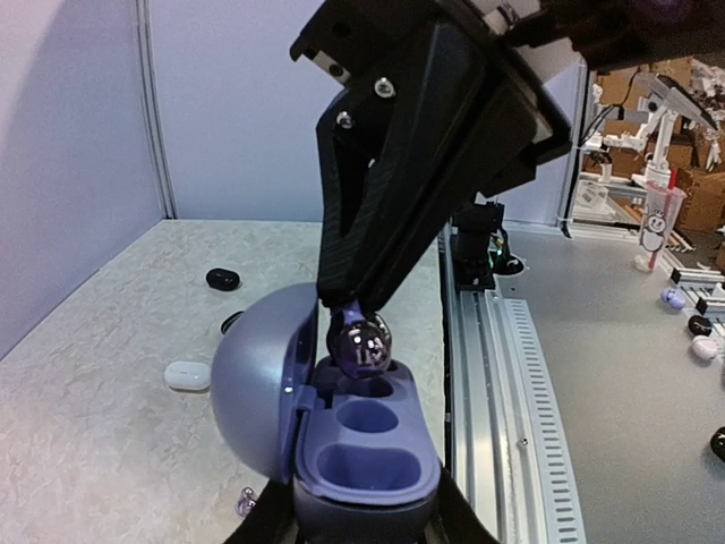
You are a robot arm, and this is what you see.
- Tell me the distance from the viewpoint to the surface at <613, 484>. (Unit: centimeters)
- about 29.7cm
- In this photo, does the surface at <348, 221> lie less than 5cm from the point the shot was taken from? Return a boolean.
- false
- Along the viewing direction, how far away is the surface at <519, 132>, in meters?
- about 0.101m
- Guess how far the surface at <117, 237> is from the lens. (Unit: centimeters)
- about 78.5cm
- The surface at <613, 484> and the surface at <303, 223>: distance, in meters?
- about 0.763m
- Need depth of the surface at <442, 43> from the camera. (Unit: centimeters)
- about 8.6cm
